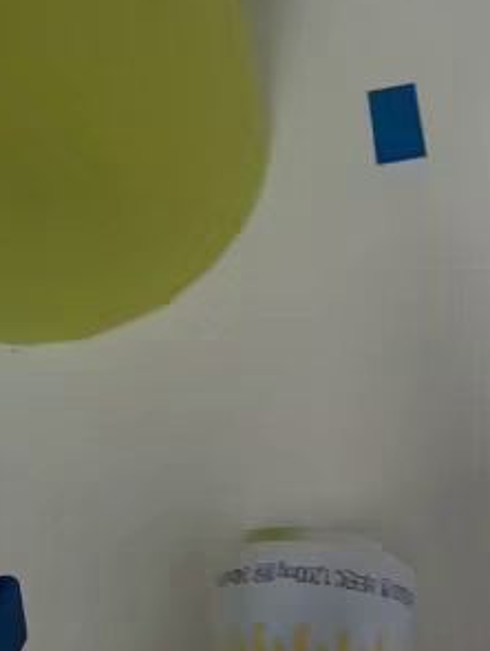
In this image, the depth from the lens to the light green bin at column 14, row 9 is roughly 20.3 cm.
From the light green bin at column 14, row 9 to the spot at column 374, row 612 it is 16.0 cm.
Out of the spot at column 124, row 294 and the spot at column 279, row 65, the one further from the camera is the spot at column 279, row 65.
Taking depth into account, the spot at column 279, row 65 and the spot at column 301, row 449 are 17.0 cm apart.
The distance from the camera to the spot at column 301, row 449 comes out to 27.3 cm.
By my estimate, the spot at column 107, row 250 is 28.1 cm from the camera.
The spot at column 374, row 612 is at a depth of 19.8 cm.
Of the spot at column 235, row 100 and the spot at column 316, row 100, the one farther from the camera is the spot at column 316, row 100.
